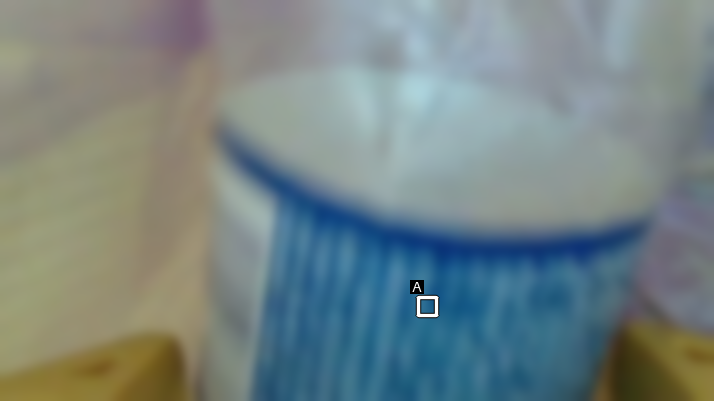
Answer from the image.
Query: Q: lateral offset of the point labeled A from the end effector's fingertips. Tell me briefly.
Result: 0.4 centimeters right or so.
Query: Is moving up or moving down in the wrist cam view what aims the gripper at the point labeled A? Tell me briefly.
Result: Up, in the camera frame.
